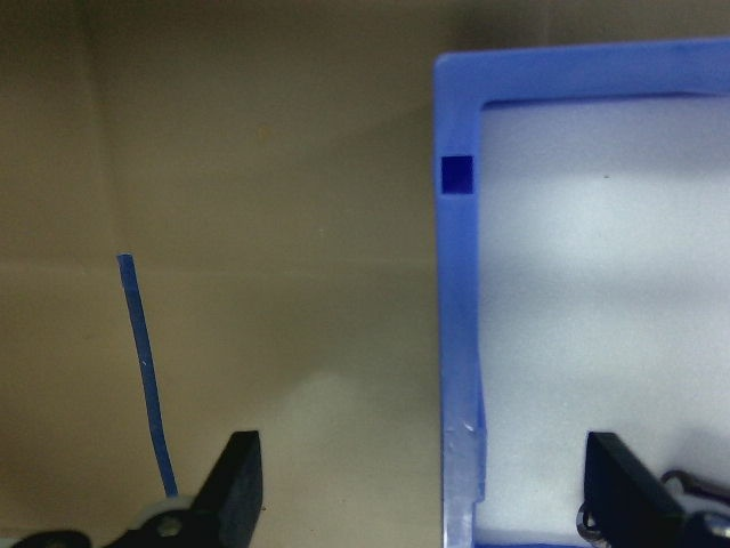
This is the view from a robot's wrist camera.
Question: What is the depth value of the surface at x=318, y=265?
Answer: 30.1 centimetres.

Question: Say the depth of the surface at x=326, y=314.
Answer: 31.1 centimetres.

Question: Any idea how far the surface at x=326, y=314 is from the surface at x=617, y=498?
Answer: 20.9 centimetres.

